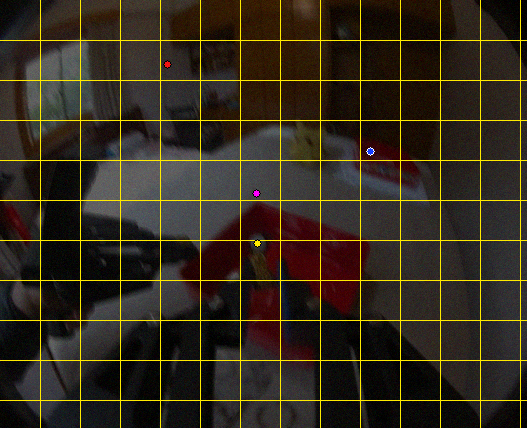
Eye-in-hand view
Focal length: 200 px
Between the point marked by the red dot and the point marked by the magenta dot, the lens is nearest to the point marked by the magenta dot.
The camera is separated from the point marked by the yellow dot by 13.2 centimeters.
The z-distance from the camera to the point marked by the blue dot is 70.9 centimeters.
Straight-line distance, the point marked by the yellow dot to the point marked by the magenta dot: 45.2 centimeters.
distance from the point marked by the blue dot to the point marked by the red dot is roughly 315.8 centimeters
